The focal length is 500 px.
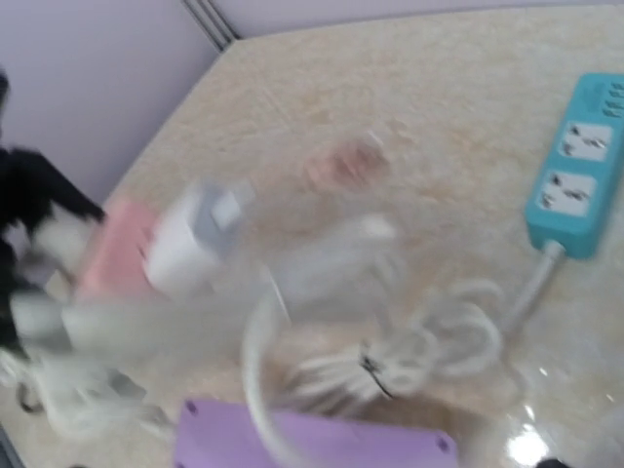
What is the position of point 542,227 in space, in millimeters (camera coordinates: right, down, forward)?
(157, -5, 313)

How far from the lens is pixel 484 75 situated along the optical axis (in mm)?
473

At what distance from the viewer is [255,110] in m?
0.66

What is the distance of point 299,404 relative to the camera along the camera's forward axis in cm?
35.2

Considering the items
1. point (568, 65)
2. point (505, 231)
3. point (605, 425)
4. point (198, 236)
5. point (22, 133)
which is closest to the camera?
point (198, 236)

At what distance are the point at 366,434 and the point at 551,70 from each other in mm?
372

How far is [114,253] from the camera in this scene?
0.23 meters

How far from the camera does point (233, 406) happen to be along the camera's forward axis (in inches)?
10.67

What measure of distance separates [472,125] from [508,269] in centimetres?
16.1

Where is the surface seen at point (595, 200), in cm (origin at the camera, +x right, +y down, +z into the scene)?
(19.1, -2.3, 30.1)

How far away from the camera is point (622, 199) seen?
325 mm

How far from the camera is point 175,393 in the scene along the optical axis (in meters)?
0.43

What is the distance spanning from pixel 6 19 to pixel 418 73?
22.82 inches

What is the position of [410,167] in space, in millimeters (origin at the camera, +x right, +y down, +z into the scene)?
(96, -62, 451)

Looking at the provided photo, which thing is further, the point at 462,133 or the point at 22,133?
the point at 22,133

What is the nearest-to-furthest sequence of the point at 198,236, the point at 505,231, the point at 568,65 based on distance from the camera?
the point at 198,236 → the point at 505,231 → the point at 568,65

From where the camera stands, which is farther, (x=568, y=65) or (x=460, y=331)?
(x=568, y=65)

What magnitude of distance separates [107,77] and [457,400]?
71.1cm

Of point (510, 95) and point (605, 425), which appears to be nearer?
point (605, 425)

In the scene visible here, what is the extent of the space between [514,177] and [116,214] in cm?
30.2

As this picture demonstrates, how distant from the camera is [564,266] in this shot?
0.32 metres

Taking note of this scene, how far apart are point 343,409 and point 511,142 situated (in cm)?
26.1

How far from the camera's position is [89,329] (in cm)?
19.2
